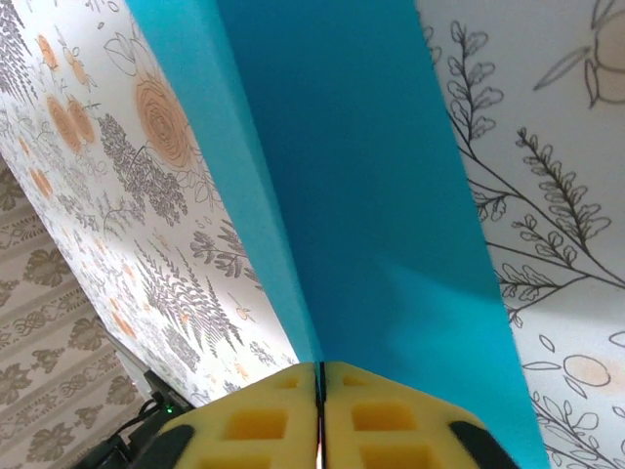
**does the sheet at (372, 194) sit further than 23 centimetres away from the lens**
No

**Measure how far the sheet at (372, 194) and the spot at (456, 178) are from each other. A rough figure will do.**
2 centimetres

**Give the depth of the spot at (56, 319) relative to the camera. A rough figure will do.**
64 centimetres

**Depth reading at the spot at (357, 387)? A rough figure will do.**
8 centimetres

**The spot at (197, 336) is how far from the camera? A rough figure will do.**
29 centimetres

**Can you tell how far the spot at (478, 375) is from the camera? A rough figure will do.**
11 centimetres

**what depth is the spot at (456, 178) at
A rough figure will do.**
9 centimetres

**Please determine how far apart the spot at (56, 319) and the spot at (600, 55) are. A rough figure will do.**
78 centimetres

